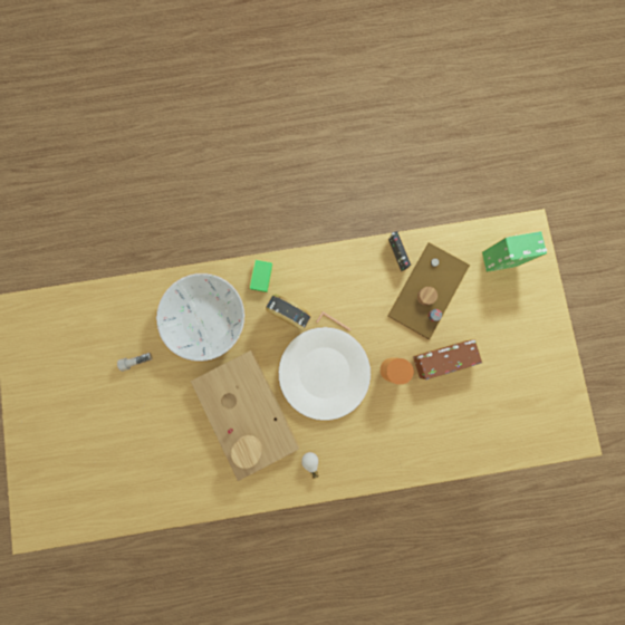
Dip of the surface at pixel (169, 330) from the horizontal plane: 54 degrees
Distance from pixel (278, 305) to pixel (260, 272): 10.3 cm
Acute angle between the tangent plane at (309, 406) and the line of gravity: 69 degrees
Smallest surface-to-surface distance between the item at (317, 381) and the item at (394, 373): 2.2 cm
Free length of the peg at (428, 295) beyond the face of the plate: 2.1 cm
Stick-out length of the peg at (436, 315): 1.9 cm
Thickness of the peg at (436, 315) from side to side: 2.2 cm
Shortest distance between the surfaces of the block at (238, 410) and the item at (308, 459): 1.7 cm
